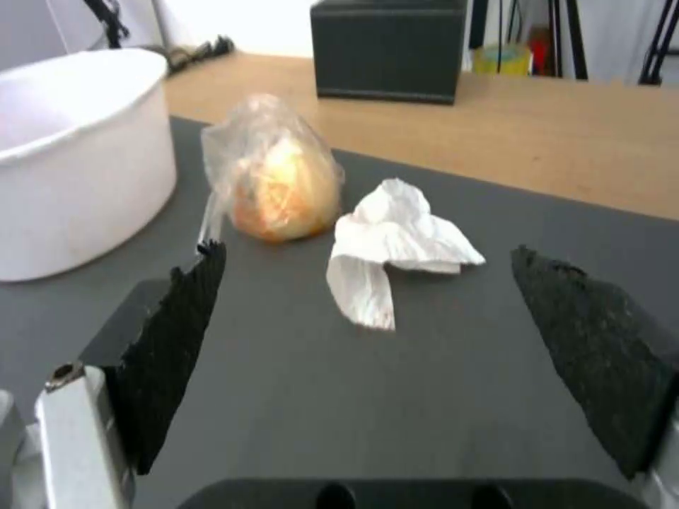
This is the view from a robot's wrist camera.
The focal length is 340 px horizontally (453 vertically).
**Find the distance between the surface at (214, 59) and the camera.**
~72.9cm.

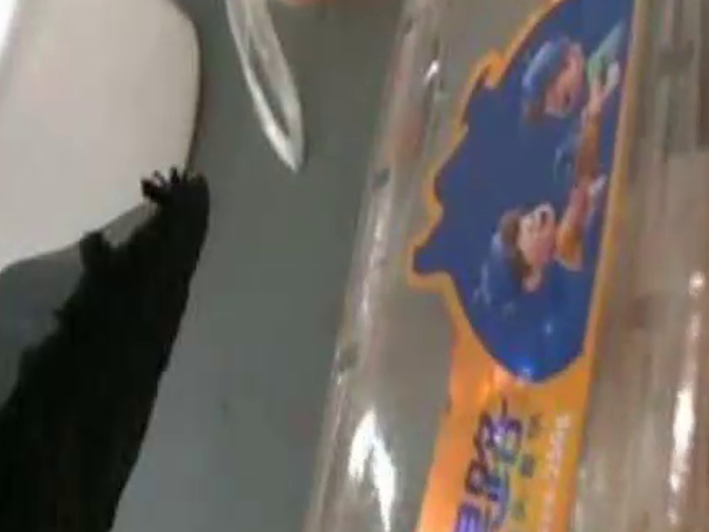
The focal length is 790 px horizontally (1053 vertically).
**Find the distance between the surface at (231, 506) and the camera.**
~26.9cm.

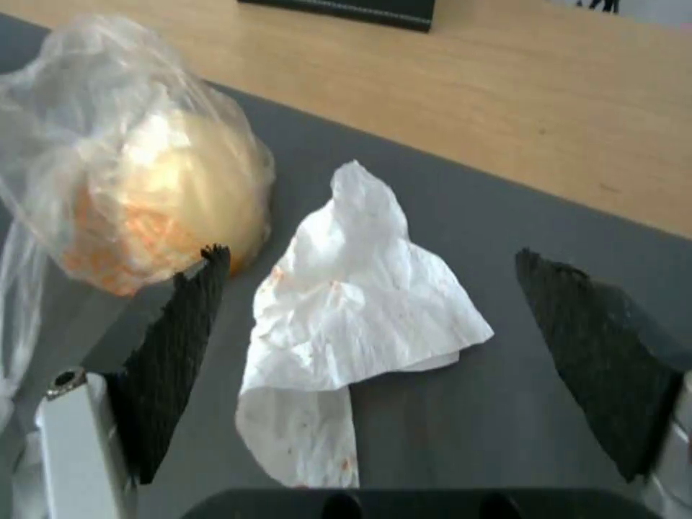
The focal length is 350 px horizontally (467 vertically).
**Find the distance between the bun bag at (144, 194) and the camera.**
~15.1cm.

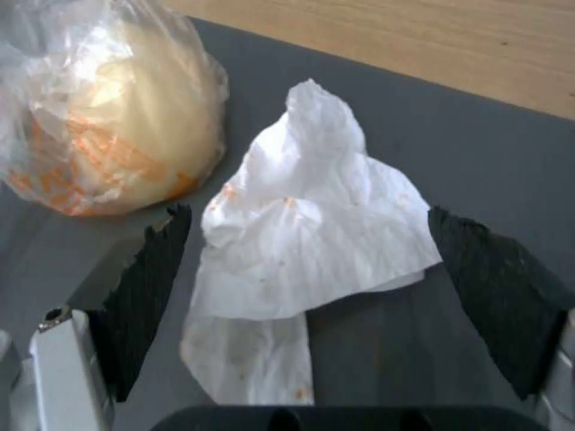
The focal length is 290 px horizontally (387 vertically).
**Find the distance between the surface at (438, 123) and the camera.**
~17.4cm.

